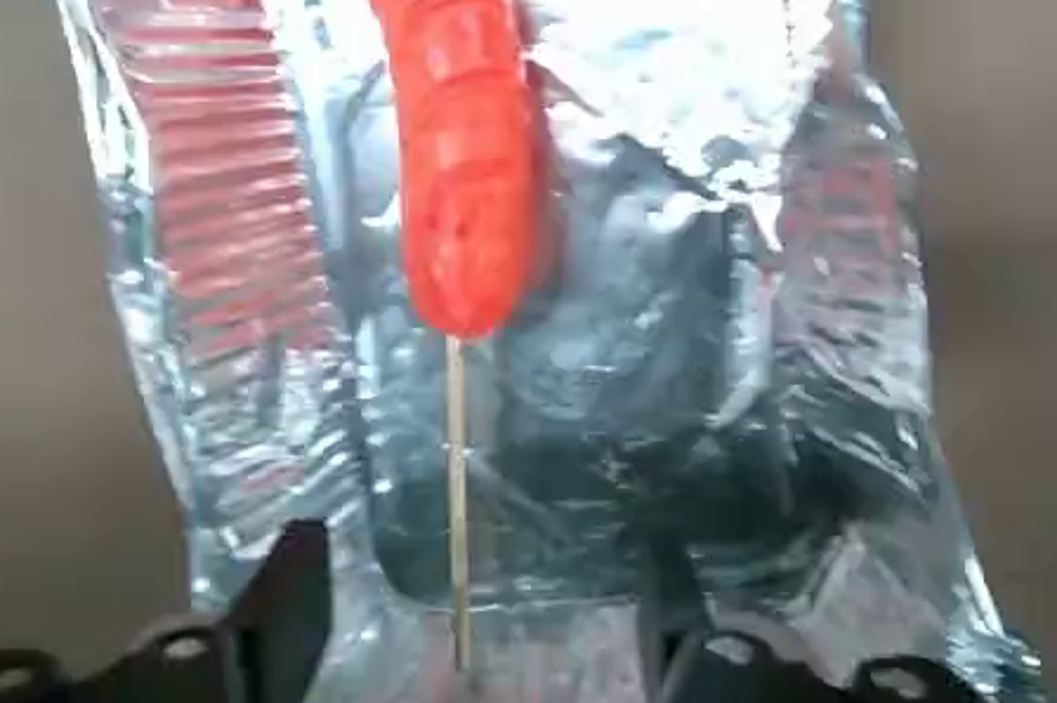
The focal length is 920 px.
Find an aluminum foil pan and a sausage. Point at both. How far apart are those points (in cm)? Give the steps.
Aluminum foil pan: pixel (838, 350), depth: about 17.3 cm
Sausage: pixel (463, 138), depth: about 19.3 cm
Difference in the image plane: about 8.4 cm
Depth difference = 19.3 - 17.3 = 2.0 cm
Straight-line distance = sqrt(difference in the image plane^2 + depth difference^2) = sqrt(8.4^2 + 2.0^2) = 8.6 cm
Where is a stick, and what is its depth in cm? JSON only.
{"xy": [456, 513], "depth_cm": 22.0}
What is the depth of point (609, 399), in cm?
21.2
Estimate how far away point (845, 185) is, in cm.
16.2
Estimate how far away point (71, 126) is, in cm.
21.5
